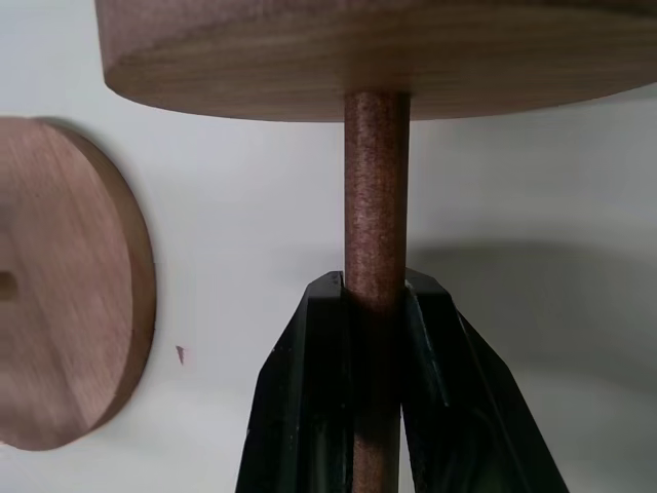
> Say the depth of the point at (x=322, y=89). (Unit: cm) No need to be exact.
7 centimeters
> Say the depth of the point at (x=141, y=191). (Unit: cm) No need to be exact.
16 centimeters
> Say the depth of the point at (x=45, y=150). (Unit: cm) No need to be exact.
17 centimeters
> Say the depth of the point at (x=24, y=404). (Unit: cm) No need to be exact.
18 centimeters
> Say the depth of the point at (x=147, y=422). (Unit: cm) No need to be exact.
17 centimeters
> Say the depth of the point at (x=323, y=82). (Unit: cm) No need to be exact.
6 centimeters
